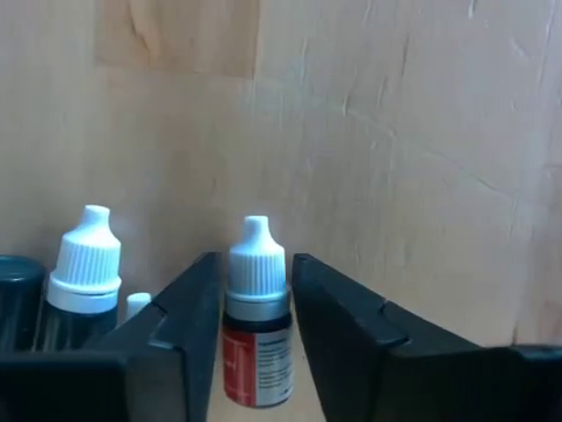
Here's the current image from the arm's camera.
1. What's the span of the white cap at <84, 279> along its longest direction? I need it in cm. Leave out the unit.
2.5
2. Quick one: depth of the white cap at <84, 279>? I need it in cm. Leave out the unit.
8.9
3. Quick check: width of the white cap at <84, 279>? I need it in cm. Leave out the unit.
1.4
4. how far away is the dark bottle at <80, 308> from the white cap at <84, 279>
I need it in cm. Leave out the unit.
0.7
5. Need depth of the dark bottle at <80, 308> from the camera. I need it in cm. Leave out the unit.
8.8
